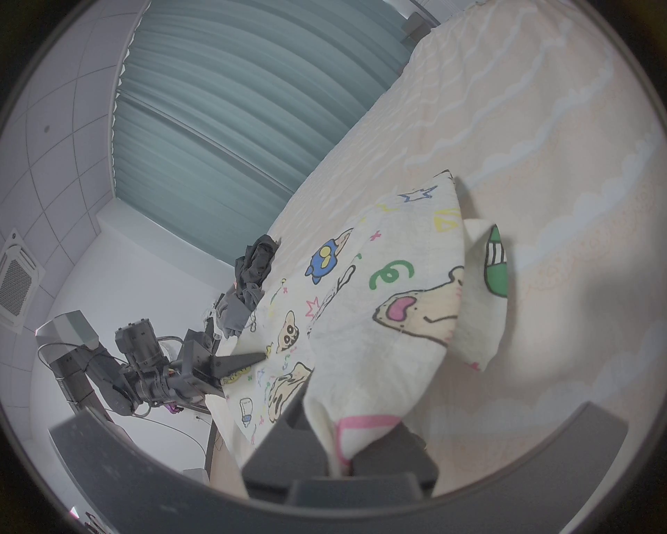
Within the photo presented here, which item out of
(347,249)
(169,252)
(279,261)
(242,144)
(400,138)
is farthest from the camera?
(169,252)

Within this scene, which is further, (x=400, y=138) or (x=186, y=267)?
(x=186, y=267)

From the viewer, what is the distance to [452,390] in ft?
0.213

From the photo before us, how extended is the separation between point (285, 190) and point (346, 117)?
832 mm

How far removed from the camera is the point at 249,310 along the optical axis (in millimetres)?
433

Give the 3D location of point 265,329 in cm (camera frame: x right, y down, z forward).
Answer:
(-9.2, 8.5, 23.1)

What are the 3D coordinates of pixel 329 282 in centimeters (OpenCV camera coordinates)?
(-0.4, 1.4, 17.6)

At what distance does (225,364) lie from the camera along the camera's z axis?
196 mm

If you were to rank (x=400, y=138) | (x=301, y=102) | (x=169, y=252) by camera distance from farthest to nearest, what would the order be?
(x=169, y=252) → (x=301, y=102) → (x=400, y=138)

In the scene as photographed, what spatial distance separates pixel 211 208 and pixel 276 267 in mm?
1839

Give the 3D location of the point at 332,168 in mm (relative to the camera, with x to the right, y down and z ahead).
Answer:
(-2, -368, 623)

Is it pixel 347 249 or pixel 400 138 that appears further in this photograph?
pixel 400 138

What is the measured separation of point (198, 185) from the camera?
5.016 feet

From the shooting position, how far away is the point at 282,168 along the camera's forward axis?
1444 mm

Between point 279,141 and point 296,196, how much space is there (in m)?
0.594

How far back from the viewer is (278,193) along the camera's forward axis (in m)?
1.616

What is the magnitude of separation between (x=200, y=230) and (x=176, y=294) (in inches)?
36.42

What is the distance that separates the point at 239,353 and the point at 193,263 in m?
2.712

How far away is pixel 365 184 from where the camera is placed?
0.285 metres

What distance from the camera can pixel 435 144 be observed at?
16.8 centimetres

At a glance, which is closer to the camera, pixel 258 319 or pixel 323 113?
pixel 258 319

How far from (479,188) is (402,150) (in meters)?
0.171

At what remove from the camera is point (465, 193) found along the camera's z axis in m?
0.115
